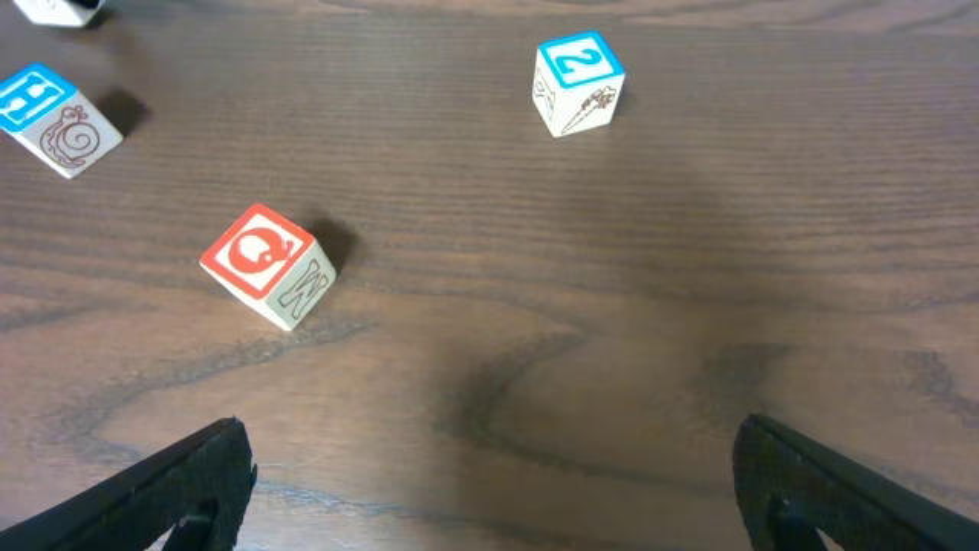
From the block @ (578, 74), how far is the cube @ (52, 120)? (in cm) roughly 22.0 centimetres
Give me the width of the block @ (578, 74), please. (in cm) roughly 4.2 centimetres
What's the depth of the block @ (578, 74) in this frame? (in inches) roughly 8.2 inches
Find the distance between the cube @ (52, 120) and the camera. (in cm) roughly 20.4 centimetres
